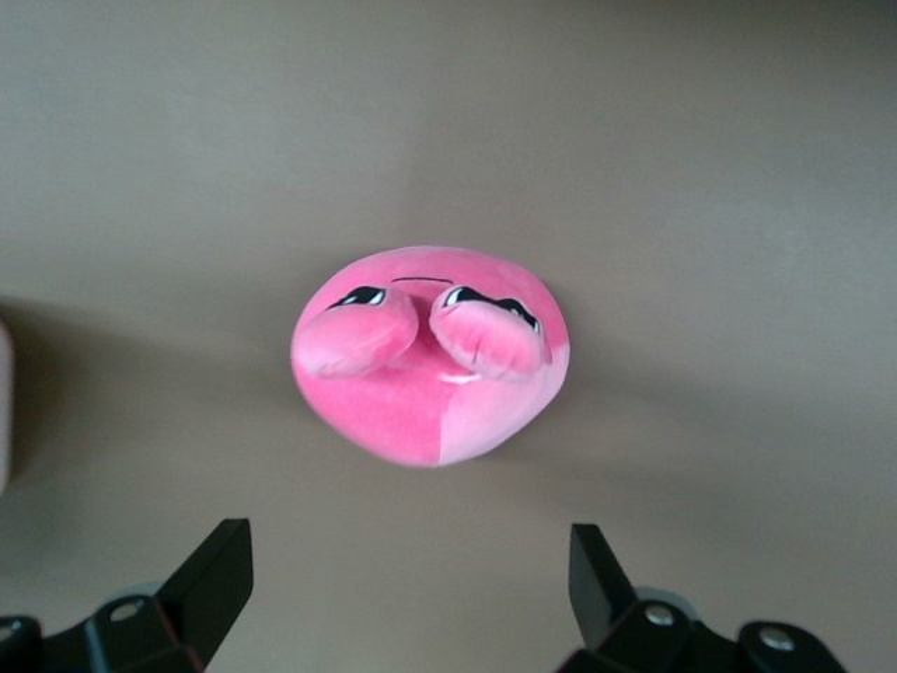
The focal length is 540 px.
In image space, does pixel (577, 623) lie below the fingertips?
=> yes
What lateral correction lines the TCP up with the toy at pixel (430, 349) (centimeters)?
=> right: 0.1
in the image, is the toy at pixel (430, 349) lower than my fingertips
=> no
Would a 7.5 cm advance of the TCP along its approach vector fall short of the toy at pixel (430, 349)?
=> yes
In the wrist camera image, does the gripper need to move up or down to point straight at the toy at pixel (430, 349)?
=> up
